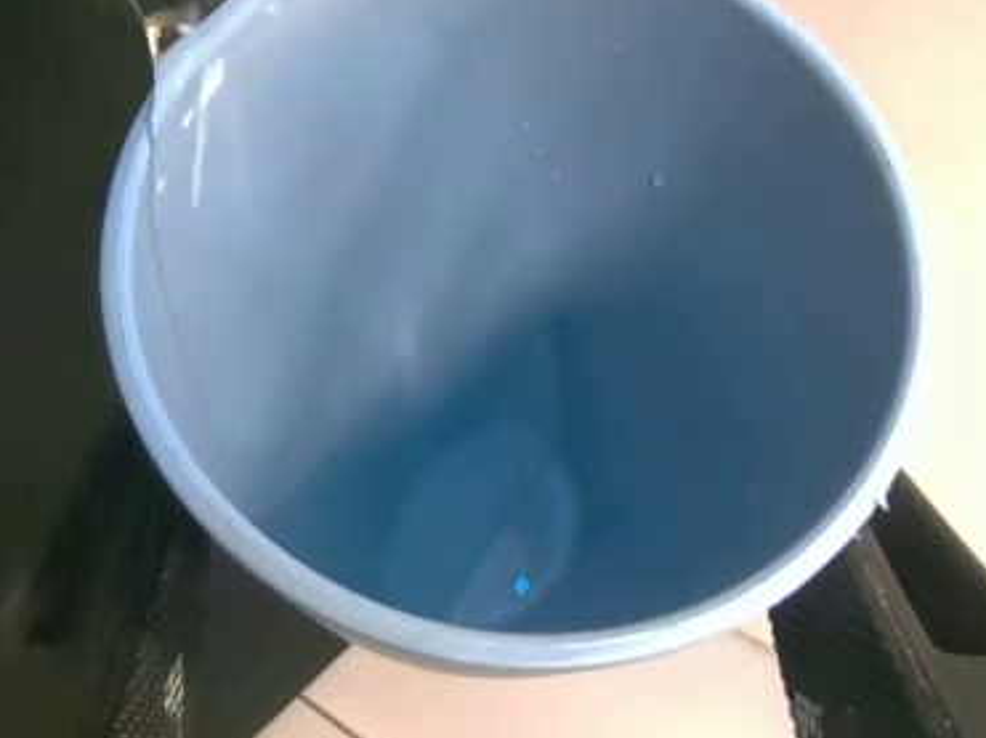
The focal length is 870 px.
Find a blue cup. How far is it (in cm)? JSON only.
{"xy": [519, 303], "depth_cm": 13.3}
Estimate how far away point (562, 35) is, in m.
0.103
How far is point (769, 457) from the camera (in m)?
0.100
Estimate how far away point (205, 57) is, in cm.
8.6
